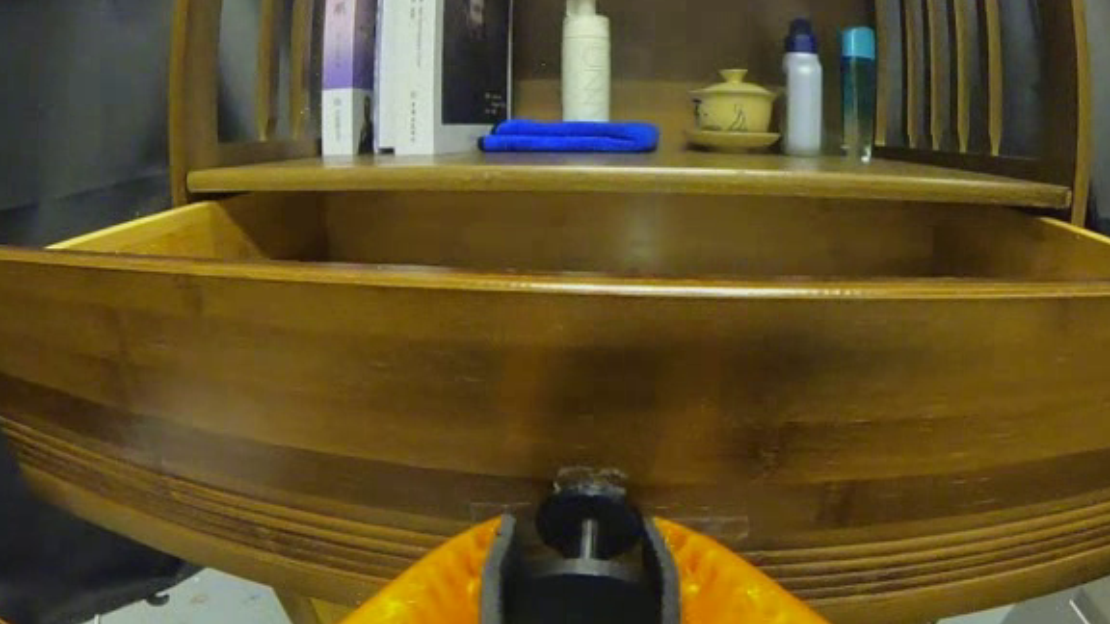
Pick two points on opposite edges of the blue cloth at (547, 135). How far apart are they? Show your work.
Real size ≈ 14.3 cm
Opposite edges: (486, 135), (658, 135)
Size in pixels = 658 - 486 = 172 px
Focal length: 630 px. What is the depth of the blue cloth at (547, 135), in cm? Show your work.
Depth = focal length * real size / size in pixels = 630 * 14.3 / 172 = 52.4 cm
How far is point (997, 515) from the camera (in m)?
0.15
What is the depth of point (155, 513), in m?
0.18
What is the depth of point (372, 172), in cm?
32.5
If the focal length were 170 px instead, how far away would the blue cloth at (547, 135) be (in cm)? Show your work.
Depth = focal length * real size / size in pixels = 170 * 14.3 / 172 = 14.1 cm
